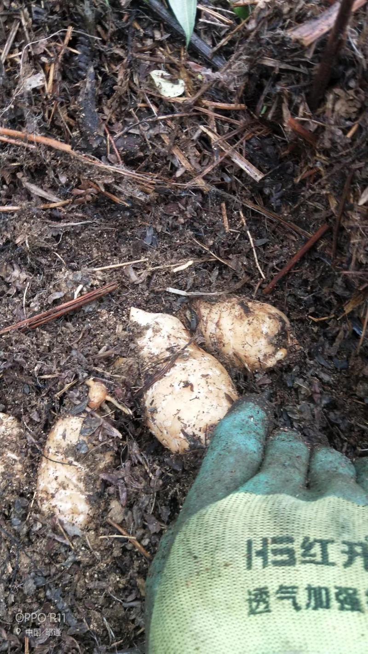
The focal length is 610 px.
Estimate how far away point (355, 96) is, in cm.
28.5
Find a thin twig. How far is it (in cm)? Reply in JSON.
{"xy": [340, 214], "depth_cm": 31.1}
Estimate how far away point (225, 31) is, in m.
0.33
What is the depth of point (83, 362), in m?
0.33
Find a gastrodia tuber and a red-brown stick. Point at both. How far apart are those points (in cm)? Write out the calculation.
Gastrodia tuber: pixel (179, 382), depth ≈ 31.6 cm
Red-brown stick: pixel (296, 258), depth ≈ 34.6 cm
Difference across the image ≈ 9.5 cm
Depth difference = 34.6 - 31.6 = 3.0 cm
Straight-line distance = √(difference across the image² + depth difference²) = √(9.5² + 3.0²) = 10.0 cm
